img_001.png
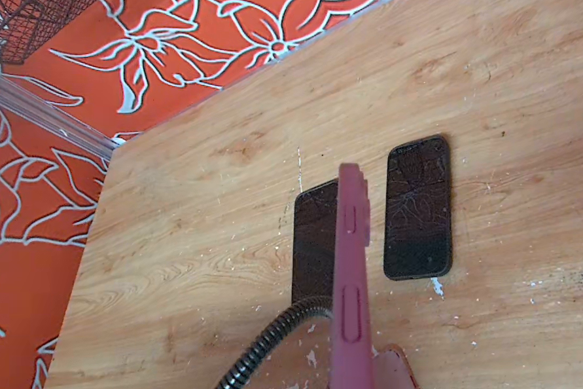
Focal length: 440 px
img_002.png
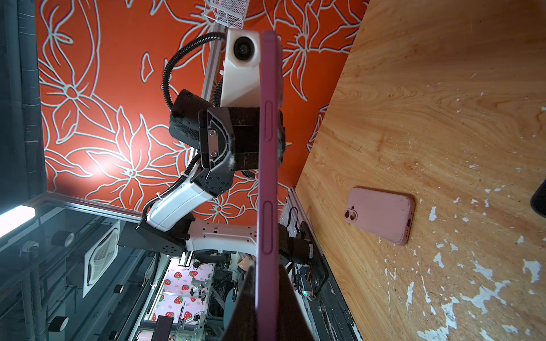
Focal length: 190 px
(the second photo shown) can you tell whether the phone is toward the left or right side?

Right

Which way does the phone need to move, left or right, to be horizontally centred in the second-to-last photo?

Left

